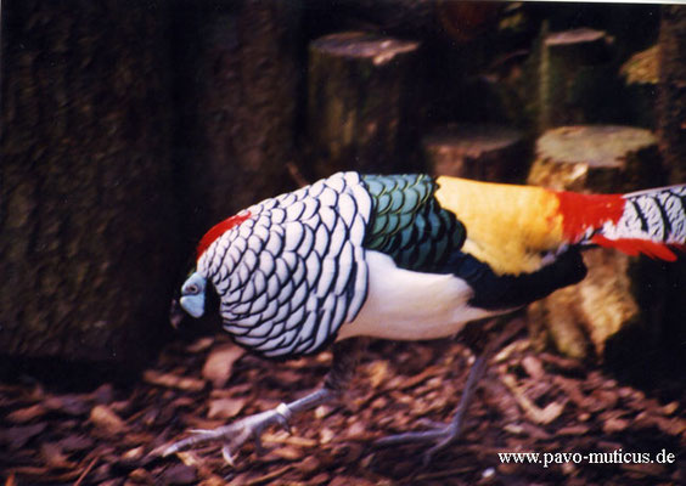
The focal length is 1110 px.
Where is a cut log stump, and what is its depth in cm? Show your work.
Position in the image: (608, 267)
Endpoints: (594, 355), (601, 126)
Size in pixels = √((601 - 594)² + (355 - 126)²) = 229 px
Physical size ≈ 24.0 cm
Distance = focal length × physical size / size in pixels = 1110 × 24.0 / 229 = 116.3 cm
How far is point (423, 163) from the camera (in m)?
1.151
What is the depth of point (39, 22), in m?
1.091
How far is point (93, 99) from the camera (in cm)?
112.2
